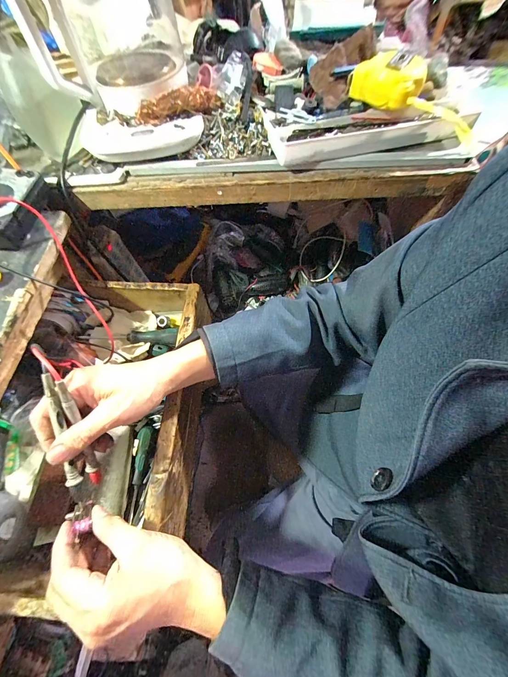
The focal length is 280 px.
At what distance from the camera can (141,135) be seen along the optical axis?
383 millimetres

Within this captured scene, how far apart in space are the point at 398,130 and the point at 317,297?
0.232 metres

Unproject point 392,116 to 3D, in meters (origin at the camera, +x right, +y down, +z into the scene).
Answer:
(0.185, -0.297, 0.376)

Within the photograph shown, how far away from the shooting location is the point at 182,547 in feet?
0.865

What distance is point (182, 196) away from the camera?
403 mm

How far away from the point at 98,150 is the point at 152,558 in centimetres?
48.3

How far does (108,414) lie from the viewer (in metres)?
0.263

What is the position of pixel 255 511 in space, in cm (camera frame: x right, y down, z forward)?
(0.2, 32.3, 52.2)

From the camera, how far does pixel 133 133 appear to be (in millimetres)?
386

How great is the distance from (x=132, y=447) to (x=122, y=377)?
0.557 feet

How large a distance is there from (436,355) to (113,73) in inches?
21.75

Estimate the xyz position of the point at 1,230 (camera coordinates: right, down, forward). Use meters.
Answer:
(-0.297, -0.127, 0.330)

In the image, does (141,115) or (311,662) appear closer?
(311,662)

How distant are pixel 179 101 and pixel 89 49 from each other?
21.7 centimetres

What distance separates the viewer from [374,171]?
1.218 ft

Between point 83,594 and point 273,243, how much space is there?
0.708 meters

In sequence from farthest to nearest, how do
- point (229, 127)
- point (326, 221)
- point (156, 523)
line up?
point (326, 221) > point (229, 127) > point (156, 523)

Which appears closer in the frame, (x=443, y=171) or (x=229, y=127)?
(x=443, y=171)

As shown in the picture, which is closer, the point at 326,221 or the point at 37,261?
the point at 37,261

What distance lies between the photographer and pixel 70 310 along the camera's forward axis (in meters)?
0.448

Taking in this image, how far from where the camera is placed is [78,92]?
1.214 feet

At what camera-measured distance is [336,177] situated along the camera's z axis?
0.375 m

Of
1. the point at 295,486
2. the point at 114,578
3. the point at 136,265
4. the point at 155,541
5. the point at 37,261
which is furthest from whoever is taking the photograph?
the point at 136,265
